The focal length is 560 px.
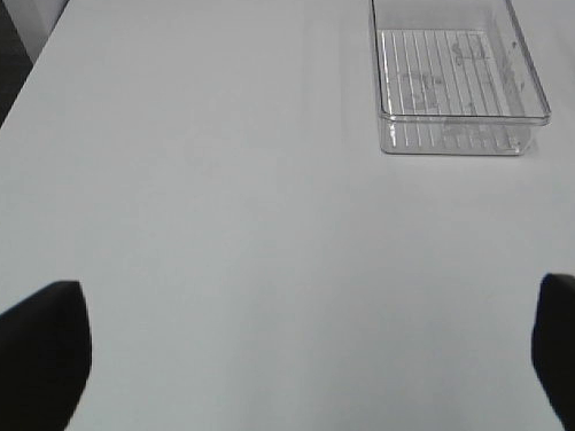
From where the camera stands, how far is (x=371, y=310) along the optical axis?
0.390 m

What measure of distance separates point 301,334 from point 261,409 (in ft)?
0.174

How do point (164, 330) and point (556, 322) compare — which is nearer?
point (556, 322)

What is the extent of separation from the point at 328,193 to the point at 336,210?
0.72 inches

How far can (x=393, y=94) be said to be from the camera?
20.28 inches

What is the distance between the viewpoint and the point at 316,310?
39.1cm

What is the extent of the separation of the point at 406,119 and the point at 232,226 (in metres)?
0.158

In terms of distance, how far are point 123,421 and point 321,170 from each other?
0.753 feet

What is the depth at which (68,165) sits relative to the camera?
46.9 cm

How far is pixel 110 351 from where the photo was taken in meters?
0.377

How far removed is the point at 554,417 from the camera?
348mm

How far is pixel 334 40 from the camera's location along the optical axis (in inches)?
22.14

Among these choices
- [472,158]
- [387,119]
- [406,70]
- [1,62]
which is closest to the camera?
[387,119]

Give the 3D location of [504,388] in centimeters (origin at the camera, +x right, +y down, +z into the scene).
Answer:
(13.4, 10.6, 35.8)

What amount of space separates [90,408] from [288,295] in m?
0.138

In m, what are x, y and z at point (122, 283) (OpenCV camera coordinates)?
(-0.114, 0.047, 0.405)

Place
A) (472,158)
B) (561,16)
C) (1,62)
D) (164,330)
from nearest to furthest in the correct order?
(164,330) < (472,158) < (561,16) < (1,62)

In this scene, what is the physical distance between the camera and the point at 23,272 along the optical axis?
0.412m

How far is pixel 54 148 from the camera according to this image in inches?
18.88

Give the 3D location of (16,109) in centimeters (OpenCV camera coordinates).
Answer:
(-23.8, -9.4, 50.6)

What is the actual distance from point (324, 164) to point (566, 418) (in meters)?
0.366

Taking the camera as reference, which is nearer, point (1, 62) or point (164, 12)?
point (164, 12)

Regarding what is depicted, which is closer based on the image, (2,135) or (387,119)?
(387,119)
